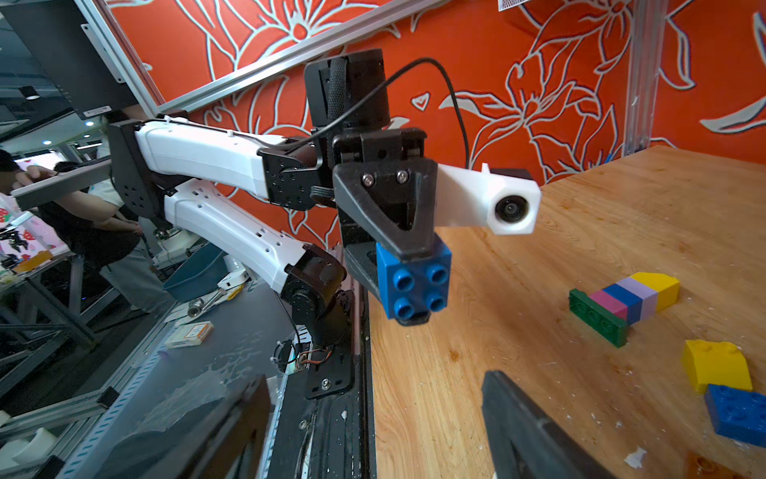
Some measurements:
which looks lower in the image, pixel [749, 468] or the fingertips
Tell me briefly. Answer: Pixel [749, 468] is lower in the image.
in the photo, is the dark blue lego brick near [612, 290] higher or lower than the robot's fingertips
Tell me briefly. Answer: In the photo, the dark blue lego brick near [612, 290] appears higher than the robot's fingertips.
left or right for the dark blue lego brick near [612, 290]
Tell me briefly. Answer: Right, no doubt.
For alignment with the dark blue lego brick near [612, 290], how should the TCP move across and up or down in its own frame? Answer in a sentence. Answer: Move the gripper 28.8 cm to the right and 11.6 cm down.
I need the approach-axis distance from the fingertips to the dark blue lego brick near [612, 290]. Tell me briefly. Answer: About 20.3 cm, forward only.
